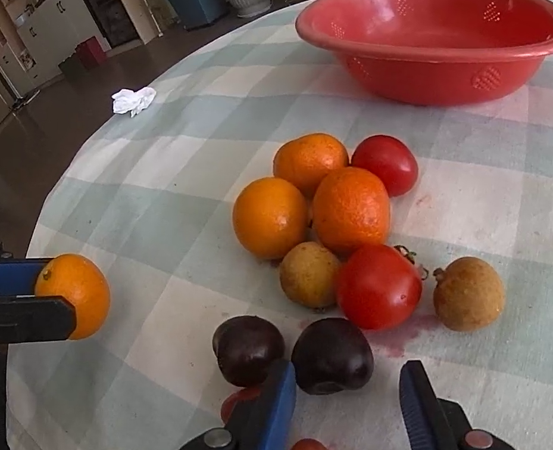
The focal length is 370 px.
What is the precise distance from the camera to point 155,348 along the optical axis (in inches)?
6.66

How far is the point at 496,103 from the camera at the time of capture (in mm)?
202

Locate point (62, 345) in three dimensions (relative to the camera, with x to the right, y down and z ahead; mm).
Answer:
(-139, 68, 194)

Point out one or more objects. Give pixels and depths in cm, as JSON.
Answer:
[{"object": "red perforated basin", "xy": [434, 37], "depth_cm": 27.3}, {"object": "crumpled white tissue", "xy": [133, 99], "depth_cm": 35.2}]

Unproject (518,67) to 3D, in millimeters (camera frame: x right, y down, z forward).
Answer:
(127, -95, 157)

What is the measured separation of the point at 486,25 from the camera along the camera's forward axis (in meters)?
0.244

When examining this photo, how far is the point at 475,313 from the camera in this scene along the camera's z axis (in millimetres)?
108

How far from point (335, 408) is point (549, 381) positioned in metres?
0.084

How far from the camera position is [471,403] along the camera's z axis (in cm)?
10.5

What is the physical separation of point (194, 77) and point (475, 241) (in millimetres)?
324

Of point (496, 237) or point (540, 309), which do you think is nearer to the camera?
point (540, 309)

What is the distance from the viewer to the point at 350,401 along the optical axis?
0.404 feet

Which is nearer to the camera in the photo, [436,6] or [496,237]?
[496,237]

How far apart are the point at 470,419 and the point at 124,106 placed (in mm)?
389

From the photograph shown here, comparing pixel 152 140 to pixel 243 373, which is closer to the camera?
pixel 243 373

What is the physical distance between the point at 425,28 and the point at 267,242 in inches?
10.12

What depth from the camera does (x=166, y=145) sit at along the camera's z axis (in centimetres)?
28.8

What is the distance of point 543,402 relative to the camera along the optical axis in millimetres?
94
